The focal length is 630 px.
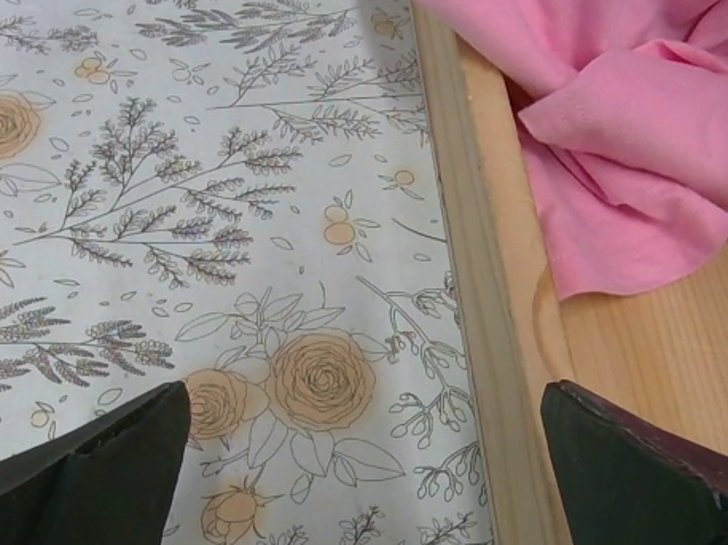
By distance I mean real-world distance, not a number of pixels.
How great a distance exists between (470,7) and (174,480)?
0.190 metres

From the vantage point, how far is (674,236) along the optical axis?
26.1cm

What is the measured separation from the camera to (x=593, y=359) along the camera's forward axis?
0.238m

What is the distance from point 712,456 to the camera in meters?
0.098

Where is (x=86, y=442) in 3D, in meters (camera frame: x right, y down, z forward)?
(-0.048, 0.029, 0.106)

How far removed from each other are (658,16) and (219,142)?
0.206 meters

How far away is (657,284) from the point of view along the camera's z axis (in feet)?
0.843

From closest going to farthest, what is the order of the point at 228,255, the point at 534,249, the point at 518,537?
the point at 518,537
the point at 534,249
the point at 228,255

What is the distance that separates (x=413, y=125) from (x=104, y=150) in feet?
0.455

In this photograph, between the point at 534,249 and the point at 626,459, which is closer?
the point at 626,459

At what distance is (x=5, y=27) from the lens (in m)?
0.305

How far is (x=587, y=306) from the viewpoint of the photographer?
250mm

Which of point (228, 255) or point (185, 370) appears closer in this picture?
point (185, 370)

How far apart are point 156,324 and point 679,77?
0.737ft

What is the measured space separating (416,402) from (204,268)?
9.8 centimetres

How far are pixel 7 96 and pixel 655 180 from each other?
0.925 ft

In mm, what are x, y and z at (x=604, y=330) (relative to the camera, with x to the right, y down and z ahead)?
(96, 23, 246)

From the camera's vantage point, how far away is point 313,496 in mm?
206

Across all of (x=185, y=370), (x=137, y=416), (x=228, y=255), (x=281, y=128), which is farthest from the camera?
(x=281, y=128)

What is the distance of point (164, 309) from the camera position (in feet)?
0.776

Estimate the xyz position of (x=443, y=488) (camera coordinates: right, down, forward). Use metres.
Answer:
(0.028, 0.075, 0.212)

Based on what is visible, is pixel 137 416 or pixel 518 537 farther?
pixel 518 537

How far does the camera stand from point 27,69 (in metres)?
0.293
